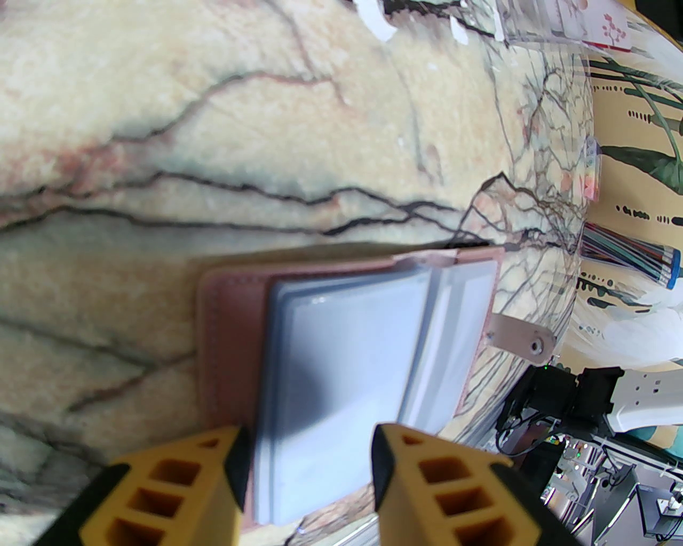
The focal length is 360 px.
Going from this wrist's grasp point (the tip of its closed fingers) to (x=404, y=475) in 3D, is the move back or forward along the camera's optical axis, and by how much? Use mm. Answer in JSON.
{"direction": "back", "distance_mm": 30}

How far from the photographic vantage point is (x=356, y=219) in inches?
3.97

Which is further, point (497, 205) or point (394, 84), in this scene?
point (497, 205)

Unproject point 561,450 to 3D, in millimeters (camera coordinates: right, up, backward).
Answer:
(523, -390, -503)

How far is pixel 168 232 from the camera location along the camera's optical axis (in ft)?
0.225

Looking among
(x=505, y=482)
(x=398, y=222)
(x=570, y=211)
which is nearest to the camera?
(x=505, y=482)

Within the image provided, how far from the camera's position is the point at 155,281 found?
0.069 meters

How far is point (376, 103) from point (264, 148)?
40mm

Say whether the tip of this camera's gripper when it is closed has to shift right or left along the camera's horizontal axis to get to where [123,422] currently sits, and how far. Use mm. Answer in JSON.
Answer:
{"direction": "left", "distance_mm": 39}

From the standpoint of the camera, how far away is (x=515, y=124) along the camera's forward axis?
0.536 feet

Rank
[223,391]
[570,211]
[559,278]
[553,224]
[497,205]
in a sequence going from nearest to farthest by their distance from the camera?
[223,391] → [497,205] → [553,224] → [570,211] → [559,278]

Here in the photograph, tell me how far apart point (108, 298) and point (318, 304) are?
0.155 feet

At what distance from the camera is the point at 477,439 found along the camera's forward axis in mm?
286

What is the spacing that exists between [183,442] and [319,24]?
0.362ft

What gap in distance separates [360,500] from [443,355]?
0.100 meters

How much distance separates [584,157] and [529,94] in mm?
314

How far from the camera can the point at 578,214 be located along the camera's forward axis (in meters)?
0.372

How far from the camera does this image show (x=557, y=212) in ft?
0.890

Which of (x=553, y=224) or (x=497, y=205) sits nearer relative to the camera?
(x=497, y=205)

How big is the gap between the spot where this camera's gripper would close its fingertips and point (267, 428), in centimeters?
0.8

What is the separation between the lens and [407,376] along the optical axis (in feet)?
0.398

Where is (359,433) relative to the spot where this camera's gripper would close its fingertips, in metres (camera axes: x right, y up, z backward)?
(0.022, -0.013, -0.020)

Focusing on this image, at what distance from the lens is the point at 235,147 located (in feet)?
0.239

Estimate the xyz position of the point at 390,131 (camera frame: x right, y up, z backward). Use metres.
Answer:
(0.024, 0.040, -0.101)

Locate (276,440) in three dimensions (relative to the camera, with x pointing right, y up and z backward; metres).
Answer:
(-0.009, -0.048, -0.088)

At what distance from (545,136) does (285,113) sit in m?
0.231

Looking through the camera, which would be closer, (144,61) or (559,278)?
(144,61)
